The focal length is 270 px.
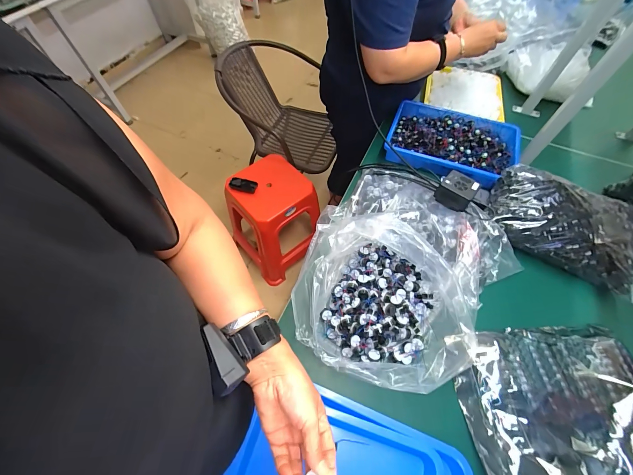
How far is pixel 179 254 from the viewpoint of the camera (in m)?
0.308

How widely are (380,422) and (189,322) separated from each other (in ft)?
1.303

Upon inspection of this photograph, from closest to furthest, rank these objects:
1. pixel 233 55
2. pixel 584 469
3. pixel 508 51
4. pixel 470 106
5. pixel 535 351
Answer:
pixel 584 469 → pixel 535 351 → pixel 470 106 → pixel 508 51 → pixel 233 55

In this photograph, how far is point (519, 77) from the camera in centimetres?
100.7

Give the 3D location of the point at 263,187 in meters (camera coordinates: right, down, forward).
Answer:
(-0.218, -0.206, 1.131)

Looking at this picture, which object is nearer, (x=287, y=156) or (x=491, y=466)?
(x=491, y=466)

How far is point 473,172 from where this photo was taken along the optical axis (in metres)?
0.742

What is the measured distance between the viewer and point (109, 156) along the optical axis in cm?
19.5

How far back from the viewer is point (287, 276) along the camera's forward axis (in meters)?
1.444

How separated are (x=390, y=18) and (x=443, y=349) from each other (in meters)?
0.691

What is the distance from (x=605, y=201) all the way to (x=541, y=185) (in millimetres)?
139

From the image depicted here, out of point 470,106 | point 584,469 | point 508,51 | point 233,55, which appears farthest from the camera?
point 233,55

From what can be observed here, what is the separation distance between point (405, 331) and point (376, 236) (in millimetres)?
202

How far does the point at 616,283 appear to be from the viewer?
0.605 meters

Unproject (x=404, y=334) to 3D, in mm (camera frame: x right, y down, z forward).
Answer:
(172, 190, 536)

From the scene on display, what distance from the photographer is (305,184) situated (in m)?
1.156

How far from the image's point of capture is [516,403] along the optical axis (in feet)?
1.607

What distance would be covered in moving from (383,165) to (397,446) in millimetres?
630

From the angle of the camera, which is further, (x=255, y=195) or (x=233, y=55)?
(x=233, y=55)

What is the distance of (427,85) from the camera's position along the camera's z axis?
3.187ft

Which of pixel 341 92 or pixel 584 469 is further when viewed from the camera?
pixel 341 92

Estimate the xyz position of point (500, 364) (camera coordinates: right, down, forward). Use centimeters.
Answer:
(34.6, 23.9, 51.3)

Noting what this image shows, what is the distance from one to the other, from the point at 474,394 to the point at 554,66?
40.43 inches
